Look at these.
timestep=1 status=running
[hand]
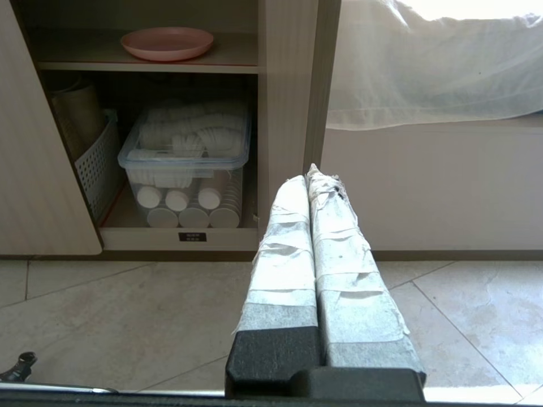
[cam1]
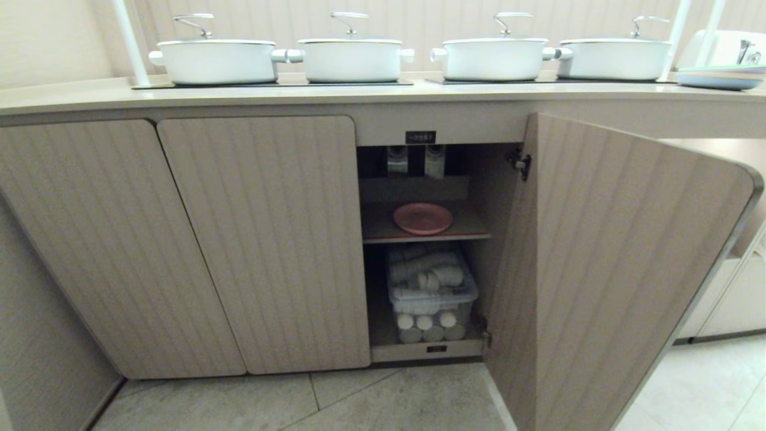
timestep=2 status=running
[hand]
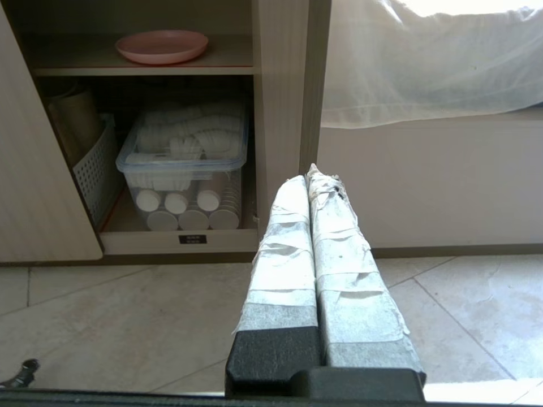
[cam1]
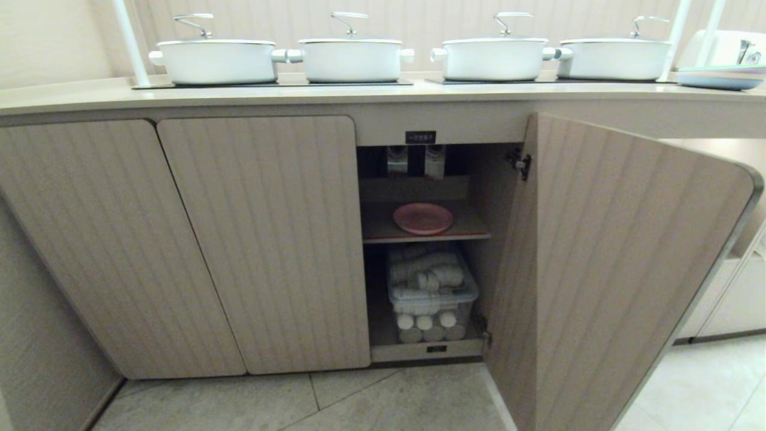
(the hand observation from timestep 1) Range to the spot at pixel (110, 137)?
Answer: 1.028 meters
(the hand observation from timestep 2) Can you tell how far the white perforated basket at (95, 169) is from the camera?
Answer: 0.955 meters
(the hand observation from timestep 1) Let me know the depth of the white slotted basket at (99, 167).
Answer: 0.970 meters
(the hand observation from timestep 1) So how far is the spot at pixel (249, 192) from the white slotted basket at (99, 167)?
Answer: 0.402 meters
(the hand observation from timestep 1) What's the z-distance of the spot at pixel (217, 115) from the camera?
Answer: 1.036 meters
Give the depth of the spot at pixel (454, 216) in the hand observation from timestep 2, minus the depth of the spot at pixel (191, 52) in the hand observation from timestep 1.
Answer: 0.149 meters
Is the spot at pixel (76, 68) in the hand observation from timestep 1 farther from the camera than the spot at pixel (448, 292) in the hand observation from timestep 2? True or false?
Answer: False
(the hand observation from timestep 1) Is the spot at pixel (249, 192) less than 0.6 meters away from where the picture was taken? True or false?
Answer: False
